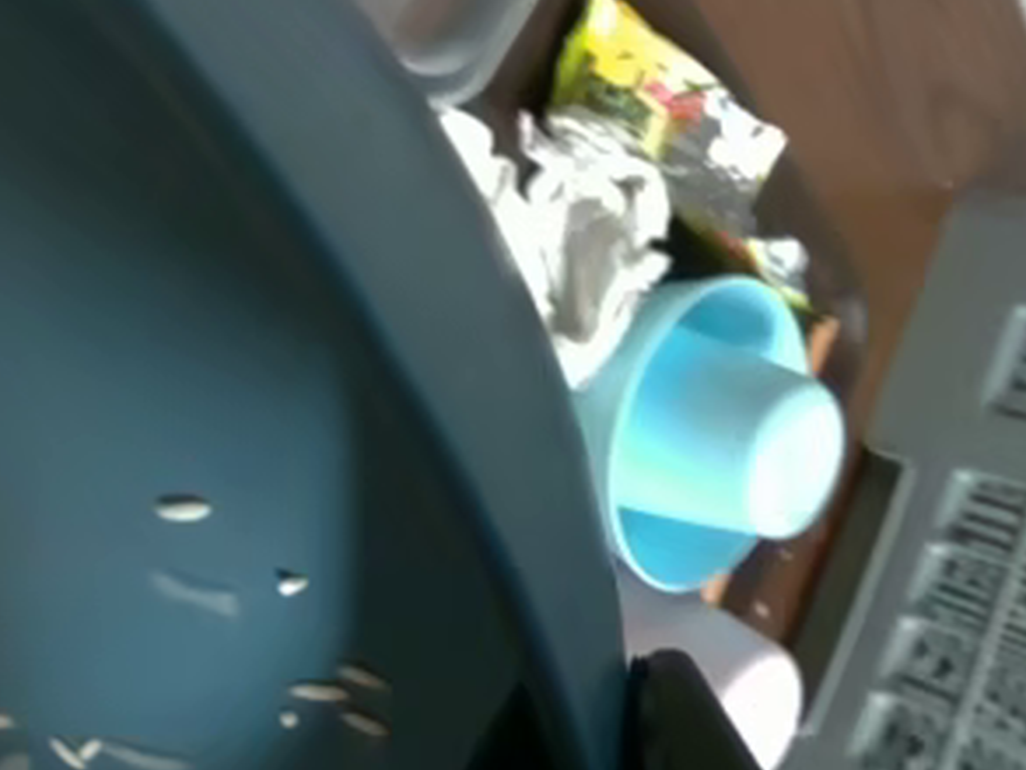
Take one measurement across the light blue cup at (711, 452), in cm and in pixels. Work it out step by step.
Real size ≈ 8.9 cm
Edge pixels: (638, 311), (758, 541)
Apparent size = √((758 − 638)² + (541 − 311)²) = 259 px
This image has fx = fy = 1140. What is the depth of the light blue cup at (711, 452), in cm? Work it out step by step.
Distance = focal length × real size ÷ apparent size = 1140 × 8.9 ÷ 259 = 39.2 cm
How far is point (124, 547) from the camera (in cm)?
12.6
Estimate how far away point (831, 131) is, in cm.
54.2
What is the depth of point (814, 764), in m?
0.552
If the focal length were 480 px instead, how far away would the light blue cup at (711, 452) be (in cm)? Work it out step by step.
Distance = focal length × real size ÷ apparent size = 480 × 8.9 ÷ 259 = 16.5 cm
